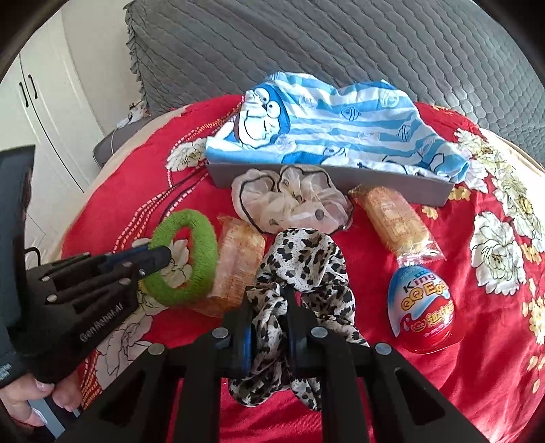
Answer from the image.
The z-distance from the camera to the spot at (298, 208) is 17 centimeters.
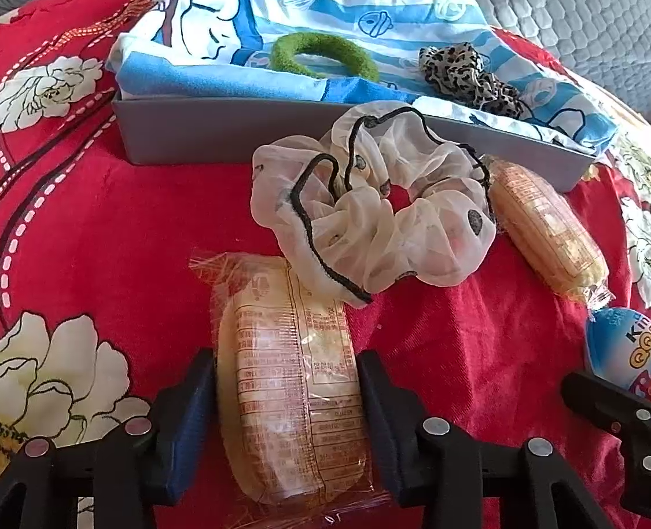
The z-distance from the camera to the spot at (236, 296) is 10 centimeters.
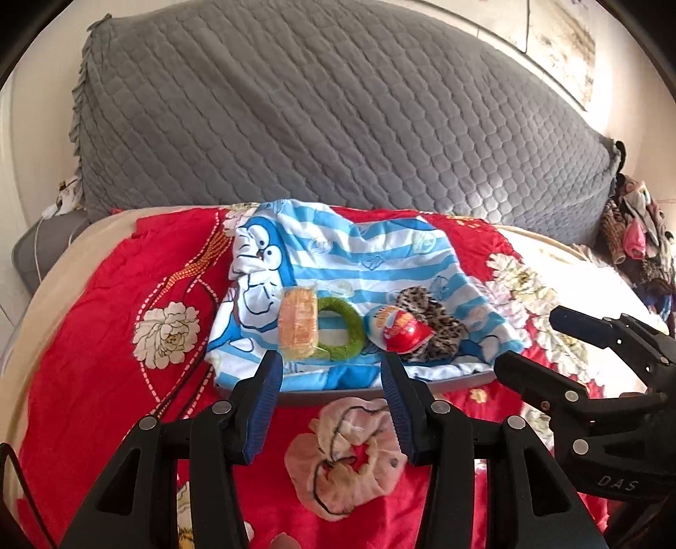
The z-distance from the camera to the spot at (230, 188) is 53 centimeters.
